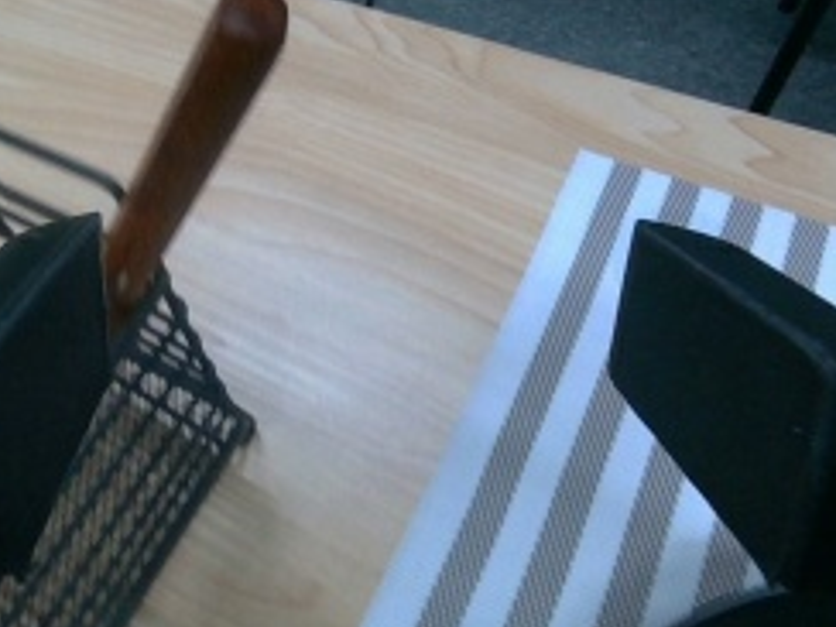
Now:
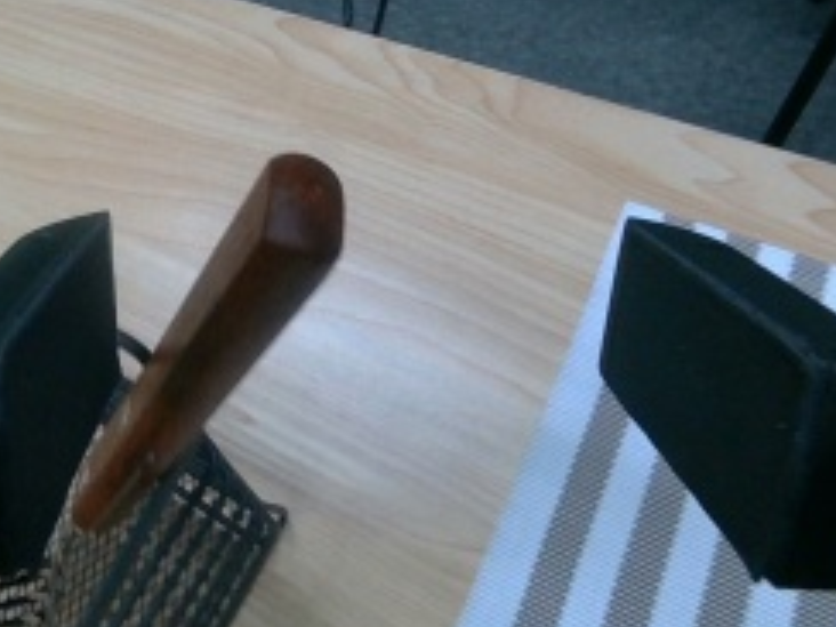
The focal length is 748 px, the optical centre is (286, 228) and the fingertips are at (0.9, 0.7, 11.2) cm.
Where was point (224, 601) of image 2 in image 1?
[185, 498]
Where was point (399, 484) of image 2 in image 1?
[361, 399]
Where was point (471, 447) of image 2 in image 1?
[429, 365]
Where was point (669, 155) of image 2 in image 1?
[620, 109]
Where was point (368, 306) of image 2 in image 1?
[336, 242]
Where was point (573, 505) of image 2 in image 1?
[522, 416]
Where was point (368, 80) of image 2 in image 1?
[342, 41]
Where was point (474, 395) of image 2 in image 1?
[433, 321]
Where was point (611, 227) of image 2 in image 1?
[564, 174]
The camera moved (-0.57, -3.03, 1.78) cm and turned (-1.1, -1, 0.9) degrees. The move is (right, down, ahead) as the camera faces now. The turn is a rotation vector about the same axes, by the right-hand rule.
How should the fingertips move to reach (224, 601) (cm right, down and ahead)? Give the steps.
Match in image 1: (185, 498)
Lens distortion: small
Corrected for the turn = (185, 498) rotated by (1.1, 1, -0.9) degrees = (203, 483)
Shift in y = 483 − 601 = -118 px
Pixels from centre = 483 − 228 = 255 px
Depth = (focal length × move down − pixels from centre × move ahead) ÷ shift = (748 × (-3.03) − 255 × 1.78) ÷ (-118) = (-2266.44 − 453.9) ÷ (-118) = -2720.34 ÷ (-118) = 23.1 cm
Right of the camera = (x − centre x) × depth ÷ focal length = (224 − 286) × 23.1 ÷ 748 = -1.9 cm
Down from the camera = (y − centre y) × depth ÷ focal length = (601 − 228) × 23.1 ÷ 748 = 11.5 cm
From the fingertips = (right, down, depth) − fingertips = (-1.9, 11.5, 23.1) − (0.9, 0.7, 11.2) = (-2.8, 10.8, 11.9) cm
Would closing now pinch that exact spot? no
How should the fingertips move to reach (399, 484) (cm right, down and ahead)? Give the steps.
Match in image 1: (361, 399)
Lens distortion: small
Corrected for the turn = (361, 399) rotated by (1.1, 1, -0.9) degrees = (376, 383)
Shift in y = 383 − 484 = -101 px
Pixels from centre = 383 − 228 = 155 px
Depth = (focal length × move down − pixels from centre × move ahead) ÷ shift = (748 × (-3.03) − 155 × 1.78) ÷ (-101) = (-2266.44 − 275.9) ÷ (-101) = -2542.34 ÷ (-101) = 25.2 cm
Right of the camera = (x − centre x) × depth ÷ focal length = (399 − 286) × 25.2 ÷ 748 = 3.8 cm
Down from the camera = (y − centre y) × depth ÷ focal length = (484 − 228) × 25.2 ÷ 748 = 8.6 cm
From the fingertips = (right, down, depth) − fingertips = (3.8, 8.6, 25.2) − (0.9, 0.7, 11.2) = (2.9, 7.9, 14.0) cm
Would closing now pinch that exact spot? no
